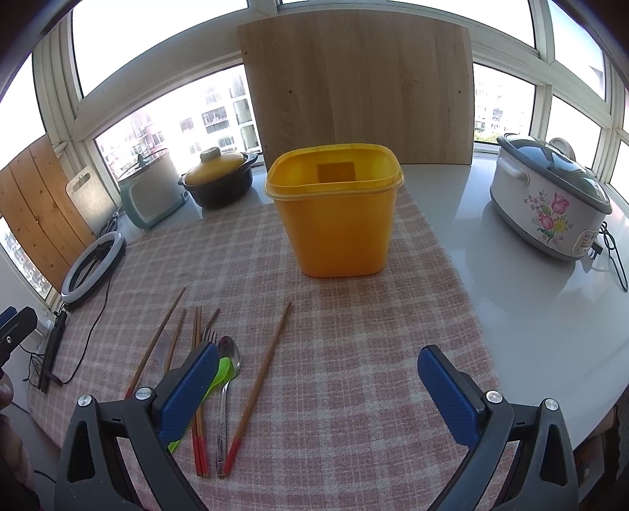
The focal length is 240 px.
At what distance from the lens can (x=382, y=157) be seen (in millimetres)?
270

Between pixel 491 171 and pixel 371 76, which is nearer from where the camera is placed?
pixel 371 76

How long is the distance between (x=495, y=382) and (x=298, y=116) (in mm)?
590

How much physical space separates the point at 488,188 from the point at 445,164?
0.141m

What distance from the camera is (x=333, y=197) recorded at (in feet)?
0.709

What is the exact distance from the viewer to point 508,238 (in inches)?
12.91

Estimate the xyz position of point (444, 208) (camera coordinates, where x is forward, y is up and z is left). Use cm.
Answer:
(40.2, 12.4, -24.1)

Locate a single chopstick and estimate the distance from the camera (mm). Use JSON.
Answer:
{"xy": [261, 377], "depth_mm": 243}

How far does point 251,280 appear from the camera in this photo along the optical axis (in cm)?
34.0

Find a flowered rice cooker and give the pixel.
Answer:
(550, 204)

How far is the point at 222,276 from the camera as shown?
0.354 m

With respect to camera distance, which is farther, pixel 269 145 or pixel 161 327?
pixel 269 145

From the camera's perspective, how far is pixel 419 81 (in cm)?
39.1

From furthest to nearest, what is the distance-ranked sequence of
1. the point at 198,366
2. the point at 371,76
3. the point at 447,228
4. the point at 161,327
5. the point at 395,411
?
the point at 371,76 > the point at 447,228 > the point at 161,327 > the point at 395,411 > the point at 198,366

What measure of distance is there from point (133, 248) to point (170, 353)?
35.6 centimetres

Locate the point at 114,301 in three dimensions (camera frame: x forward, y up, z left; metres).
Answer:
(0.354, -0.056, 0.401)

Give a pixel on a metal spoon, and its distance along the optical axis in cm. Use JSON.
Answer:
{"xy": [228, 370], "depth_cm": 24.8}

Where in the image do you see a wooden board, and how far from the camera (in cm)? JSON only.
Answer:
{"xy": [354, 87], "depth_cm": 41.3}

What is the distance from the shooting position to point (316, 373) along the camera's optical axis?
0.790 feet

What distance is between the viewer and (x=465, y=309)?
255mm

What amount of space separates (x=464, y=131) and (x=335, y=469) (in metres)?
0.724
